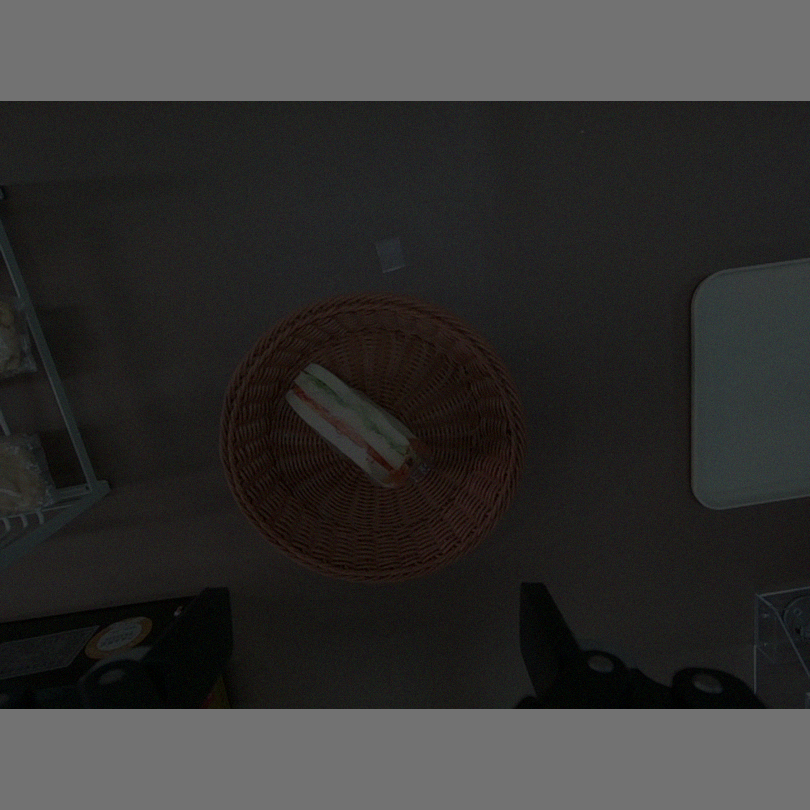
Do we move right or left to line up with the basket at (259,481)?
left
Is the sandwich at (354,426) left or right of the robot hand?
left
